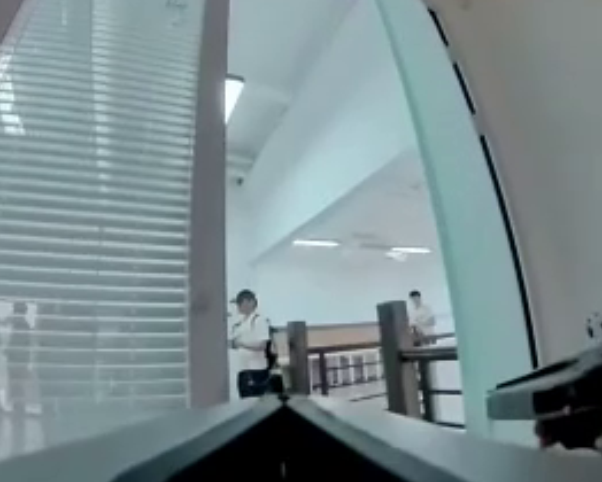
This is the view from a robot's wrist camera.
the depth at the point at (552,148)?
0.891 m.
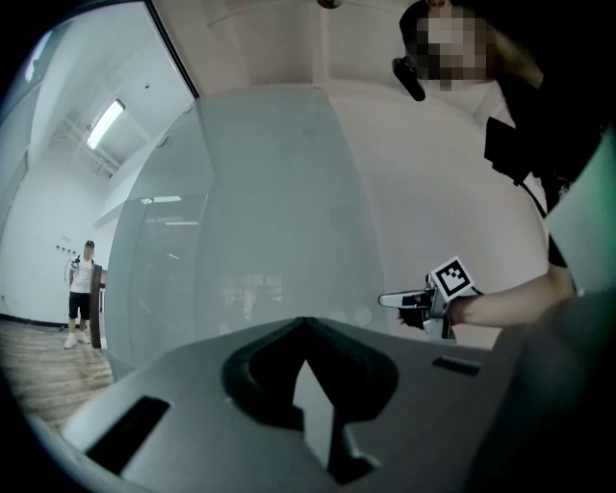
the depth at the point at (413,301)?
0.252 m.
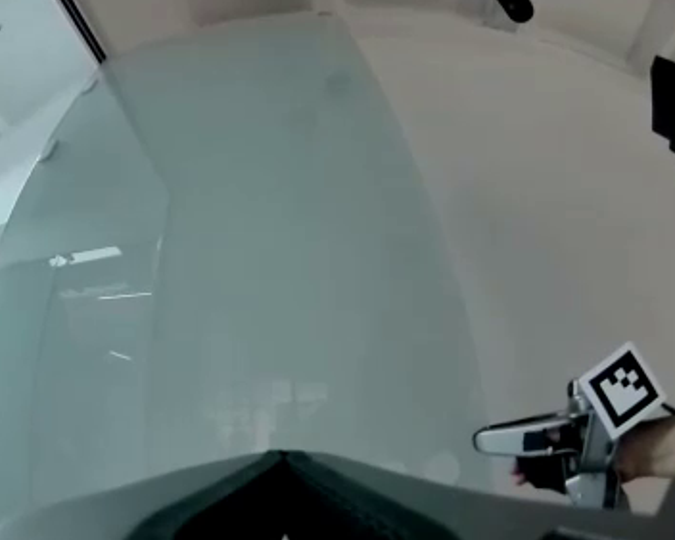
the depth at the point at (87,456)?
0.285 m.
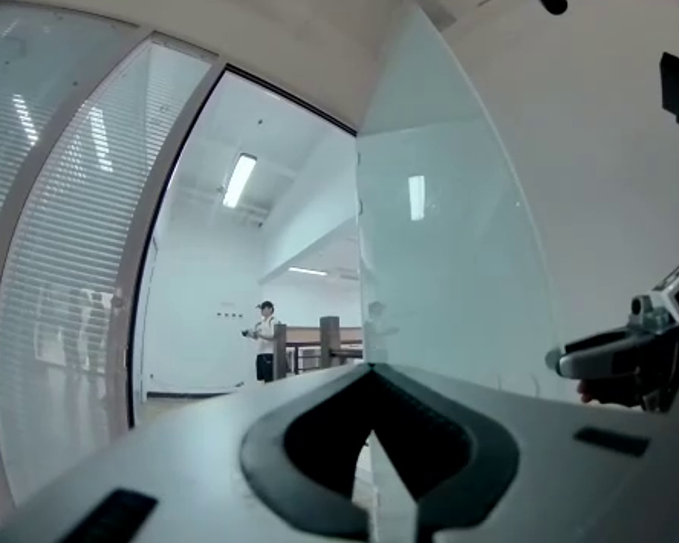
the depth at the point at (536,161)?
0.594 m.
